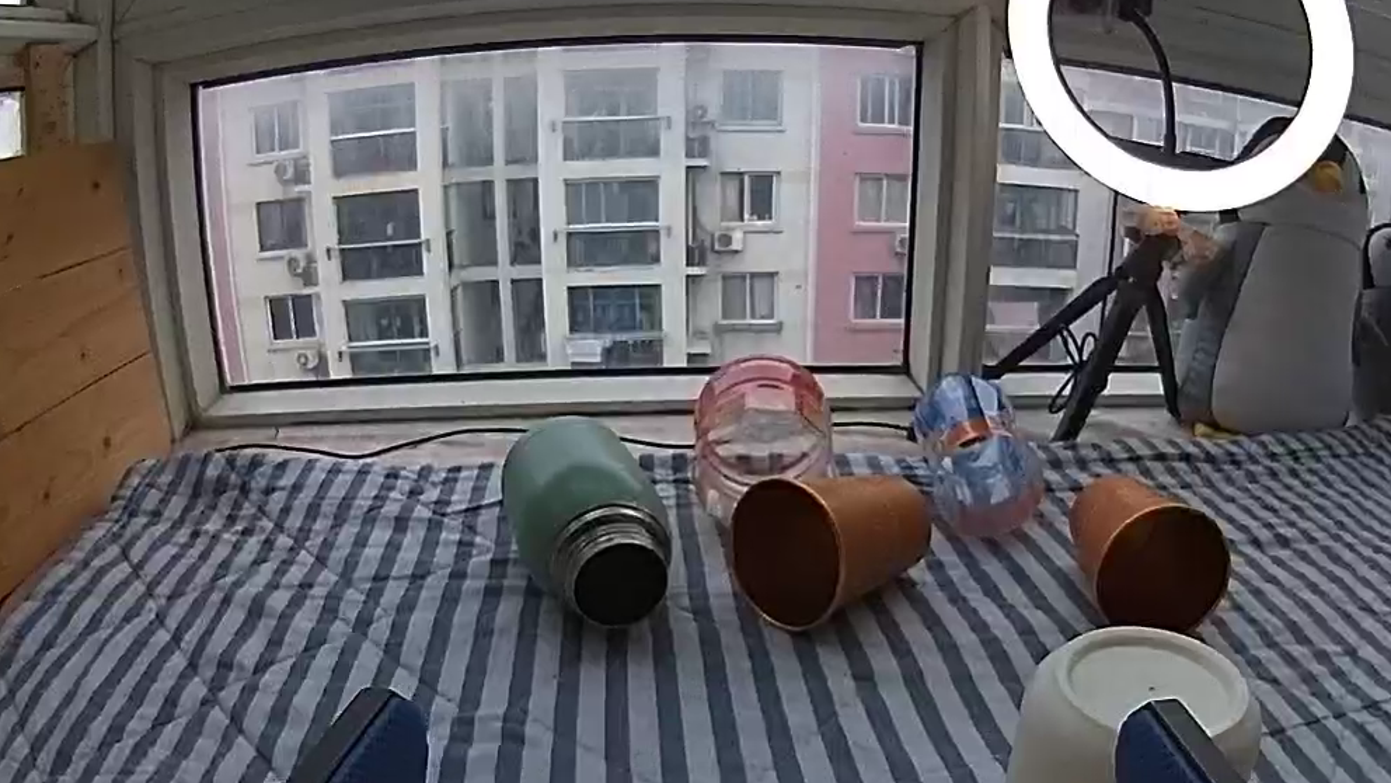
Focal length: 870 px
**Question:** Does a push to the left in the image carry the green flask toward or away from the copper cup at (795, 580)?
**Answer:** away from

**Question:** If I crop a thin strip at a time from the right side, which of the copper cup or the green flask stays in the picture longer?
**Answer:** the green flask

